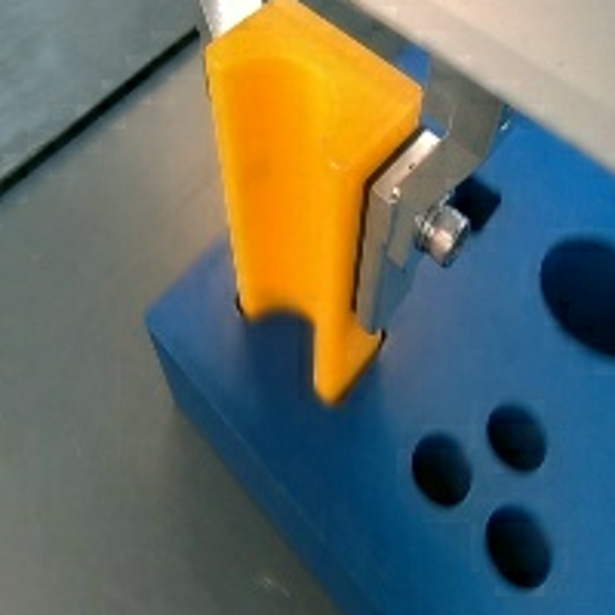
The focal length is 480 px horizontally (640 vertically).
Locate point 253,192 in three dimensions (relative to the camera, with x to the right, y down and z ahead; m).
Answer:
(-0.016, -0.025, 0.139)

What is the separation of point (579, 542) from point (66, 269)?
248 millimetres

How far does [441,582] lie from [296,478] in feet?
0.157

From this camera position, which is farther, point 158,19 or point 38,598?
point 158,19

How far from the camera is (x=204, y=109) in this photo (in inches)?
12.20

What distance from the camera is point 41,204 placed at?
0.275 m

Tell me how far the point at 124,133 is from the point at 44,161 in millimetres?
50

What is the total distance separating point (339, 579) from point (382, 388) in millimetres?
48

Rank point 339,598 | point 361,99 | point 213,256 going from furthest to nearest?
point 213,256
point 339,598
point 361,99

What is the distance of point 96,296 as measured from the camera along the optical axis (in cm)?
24.5

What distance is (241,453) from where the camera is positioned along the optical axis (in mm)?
168

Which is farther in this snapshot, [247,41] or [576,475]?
[576,475]

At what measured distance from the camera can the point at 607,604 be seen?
0.133 meters

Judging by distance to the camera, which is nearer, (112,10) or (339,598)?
(339,598)

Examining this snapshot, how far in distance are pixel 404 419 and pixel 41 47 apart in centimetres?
27.8

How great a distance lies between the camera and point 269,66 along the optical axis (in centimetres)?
11.8

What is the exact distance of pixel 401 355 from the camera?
0.169 metres

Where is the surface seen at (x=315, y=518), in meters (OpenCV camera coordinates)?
(0.002, 0.048, 0.145)

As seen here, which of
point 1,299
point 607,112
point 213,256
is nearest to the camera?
point 607,112

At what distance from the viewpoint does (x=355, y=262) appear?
4.90 inches

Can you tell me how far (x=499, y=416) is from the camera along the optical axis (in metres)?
0.163

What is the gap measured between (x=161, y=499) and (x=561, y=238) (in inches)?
7.15

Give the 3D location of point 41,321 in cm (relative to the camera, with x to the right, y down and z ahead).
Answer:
(-13.6, 0.5, 23.9)
